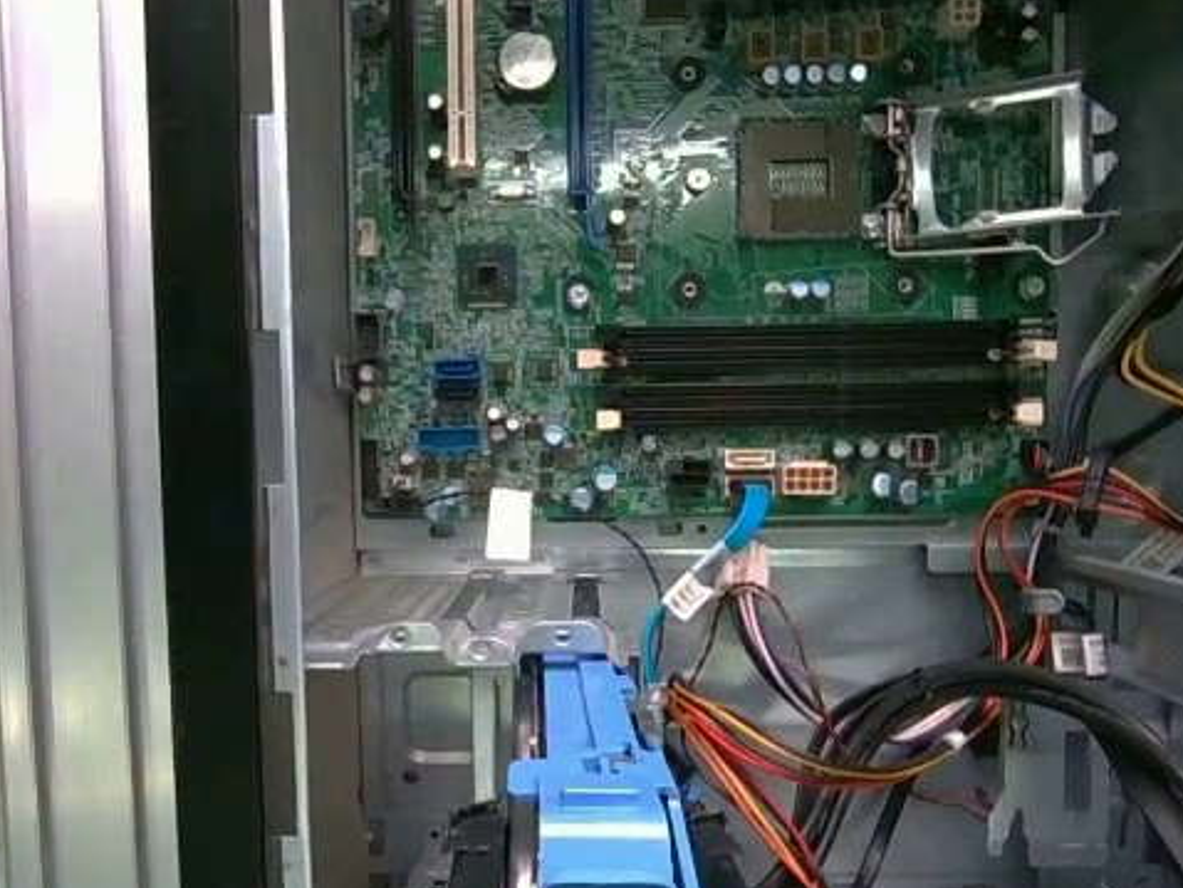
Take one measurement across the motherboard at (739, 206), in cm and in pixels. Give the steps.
Actual span ≈ 23.9 cm
Edges: (355, 206), (1040, 206)
Apparent span = 1040 - 355 = 685 px
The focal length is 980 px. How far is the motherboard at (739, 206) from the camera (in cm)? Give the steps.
Depth = focal length · actual span / apparent span = 980 · 23.9 / 685 = 34.2 cm
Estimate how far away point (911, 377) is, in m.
0.341
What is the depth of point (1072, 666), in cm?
31.3
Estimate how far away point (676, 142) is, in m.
0.344
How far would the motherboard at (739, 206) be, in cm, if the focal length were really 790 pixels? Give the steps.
Depth = focal length · actual span / apparent span = 790 · 23.9 / 685 = 27.6 cm
